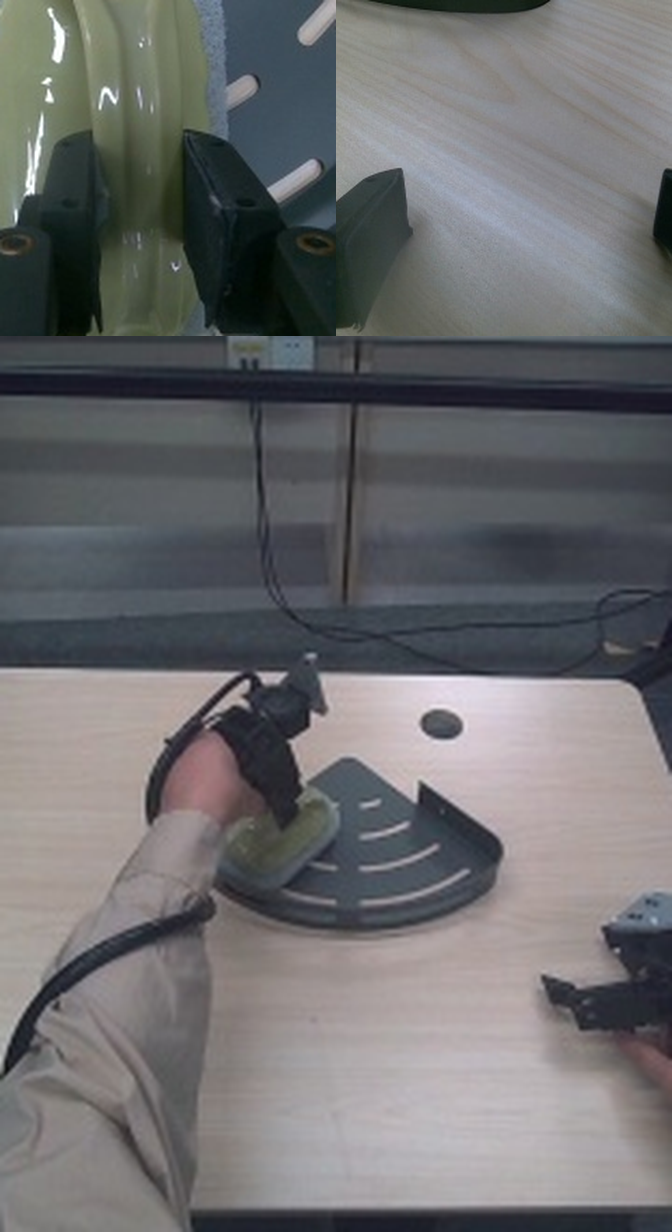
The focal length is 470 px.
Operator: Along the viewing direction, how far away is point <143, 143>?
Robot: Roughly 0.097 m.
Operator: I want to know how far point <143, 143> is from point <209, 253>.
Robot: 0.026 m
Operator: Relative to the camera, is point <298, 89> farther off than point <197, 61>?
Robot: yes
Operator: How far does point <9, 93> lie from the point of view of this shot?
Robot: About 0.100 m from the camera.
